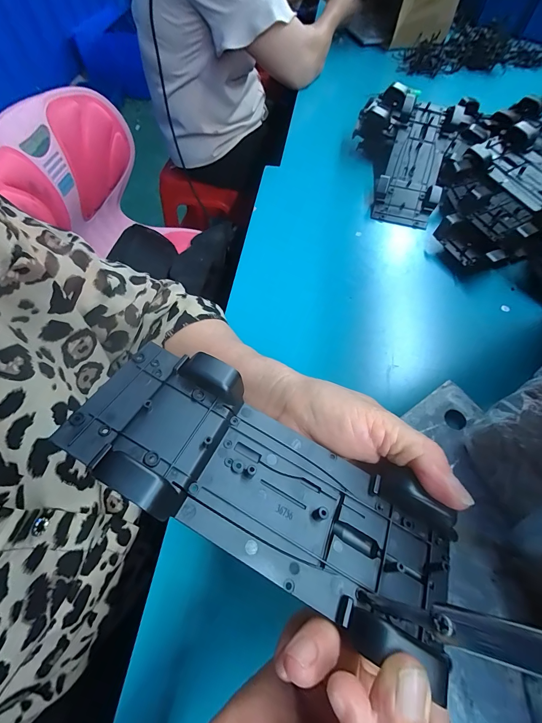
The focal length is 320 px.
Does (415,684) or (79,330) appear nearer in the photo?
(415,684)

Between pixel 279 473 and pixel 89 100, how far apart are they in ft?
2.07

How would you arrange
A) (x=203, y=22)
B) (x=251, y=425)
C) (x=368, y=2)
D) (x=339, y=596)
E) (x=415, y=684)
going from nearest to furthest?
(x=415, y=684) < (x=339, y=596) < (x=251, y=425) < (x=203, y=22) < (x=368, y=2)

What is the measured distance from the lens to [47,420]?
0.21 m

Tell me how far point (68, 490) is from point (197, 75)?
0.84 m

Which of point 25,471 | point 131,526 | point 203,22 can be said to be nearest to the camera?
point 25,471

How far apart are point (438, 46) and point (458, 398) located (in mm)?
772

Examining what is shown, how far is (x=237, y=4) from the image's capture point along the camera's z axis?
20.19 inches

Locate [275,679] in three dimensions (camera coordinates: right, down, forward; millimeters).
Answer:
(1, 146, 156)

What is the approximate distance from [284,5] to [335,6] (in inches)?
9.11

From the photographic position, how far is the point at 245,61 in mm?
697

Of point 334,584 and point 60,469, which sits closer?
point 334,584

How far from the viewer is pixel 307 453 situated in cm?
18.1

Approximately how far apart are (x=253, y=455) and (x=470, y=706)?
0.21 m

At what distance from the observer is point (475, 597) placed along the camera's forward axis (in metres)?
0.24

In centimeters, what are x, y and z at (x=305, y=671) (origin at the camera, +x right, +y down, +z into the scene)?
(1.2, 11.5, 12.7)

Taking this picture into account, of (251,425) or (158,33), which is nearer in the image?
(251,425)

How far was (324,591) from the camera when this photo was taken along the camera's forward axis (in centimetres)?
14.9

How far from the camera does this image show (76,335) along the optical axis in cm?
23.7

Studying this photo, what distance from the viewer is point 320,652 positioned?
0.439 ft

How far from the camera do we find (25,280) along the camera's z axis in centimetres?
19.6

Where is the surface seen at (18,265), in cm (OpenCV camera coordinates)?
(-15.9, -6.0, 18.9)

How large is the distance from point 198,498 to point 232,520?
1.8cm
